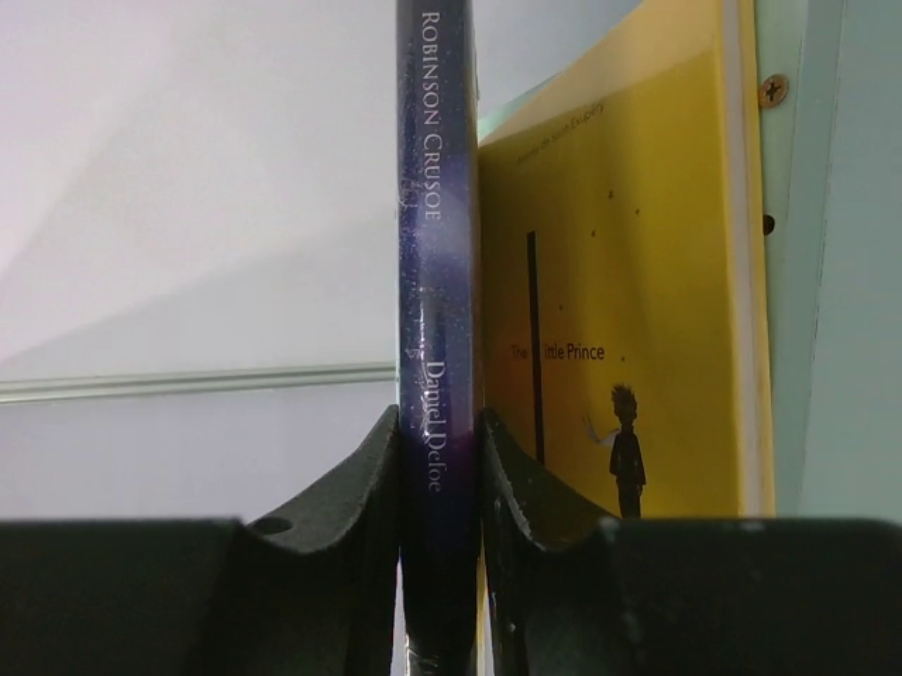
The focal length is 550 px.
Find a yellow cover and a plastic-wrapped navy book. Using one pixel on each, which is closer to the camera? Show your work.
Yellow cover: pixel (627, 168), depth ≈ 16.2 cm
Plastic-wrapped navy book: pixel (440, 393), depth ≈ 12.3 cm
Comparison: 12.3 < 16.2
Closer: plastic-wrapped navy book
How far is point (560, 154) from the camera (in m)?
0.195
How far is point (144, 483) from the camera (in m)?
0.854
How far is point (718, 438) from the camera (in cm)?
13.5
